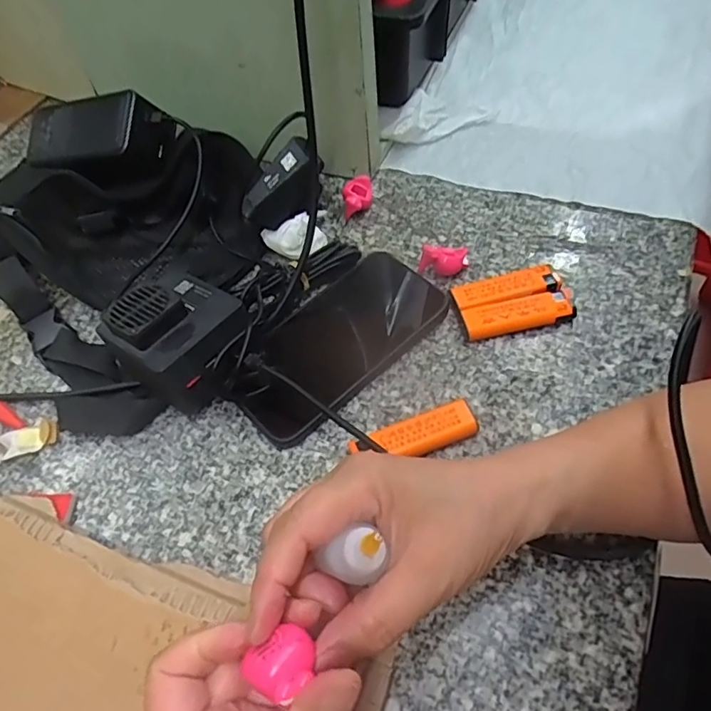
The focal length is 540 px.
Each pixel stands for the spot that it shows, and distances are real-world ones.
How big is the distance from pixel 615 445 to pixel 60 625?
0.30 m

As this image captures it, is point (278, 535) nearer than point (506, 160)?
Yes

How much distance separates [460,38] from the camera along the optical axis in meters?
0.62

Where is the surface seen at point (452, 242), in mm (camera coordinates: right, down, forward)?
(80, -93, 444)

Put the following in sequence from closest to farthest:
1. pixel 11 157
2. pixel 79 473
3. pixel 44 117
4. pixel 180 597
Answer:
pixel 180 597 < pixel 79 473 < pixel 44 117 < pixel 11 157

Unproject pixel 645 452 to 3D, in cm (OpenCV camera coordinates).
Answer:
(13.9, 4.7, 26.1)

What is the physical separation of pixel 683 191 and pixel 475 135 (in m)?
0.19

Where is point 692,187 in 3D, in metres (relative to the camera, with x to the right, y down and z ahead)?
(0.285, -0.142, 0.457)

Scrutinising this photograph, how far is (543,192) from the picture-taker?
46.3cm

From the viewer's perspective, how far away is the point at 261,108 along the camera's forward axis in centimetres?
48.1

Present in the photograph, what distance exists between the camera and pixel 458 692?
27.2 centimetres

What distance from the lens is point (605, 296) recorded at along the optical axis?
40.3 cm

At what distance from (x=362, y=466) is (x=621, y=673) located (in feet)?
0.60

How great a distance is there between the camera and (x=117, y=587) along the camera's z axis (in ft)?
0.99

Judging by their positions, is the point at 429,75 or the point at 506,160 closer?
the point at 506,160

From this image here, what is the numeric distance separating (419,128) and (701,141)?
250 mm

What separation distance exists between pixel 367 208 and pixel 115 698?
1.251ft

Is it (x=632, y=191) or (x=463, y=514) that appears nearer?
(x=463, y=514)

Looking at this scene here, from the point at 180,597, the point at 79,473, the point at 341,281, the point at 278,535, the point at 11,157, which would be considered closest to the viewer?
the point at 278,535

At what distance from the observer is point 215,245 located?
45.4 cm

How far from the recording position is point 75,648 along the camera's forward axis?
285 mm

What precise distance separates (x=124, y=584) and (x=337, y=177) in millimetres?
370

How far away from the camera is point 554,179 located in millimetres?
471
